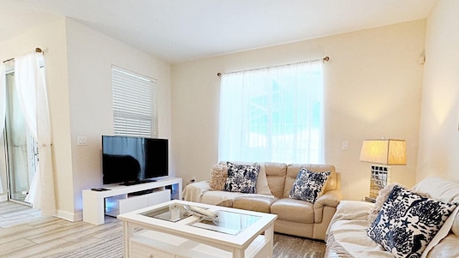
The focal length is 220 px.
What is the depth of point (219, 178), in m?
3.299
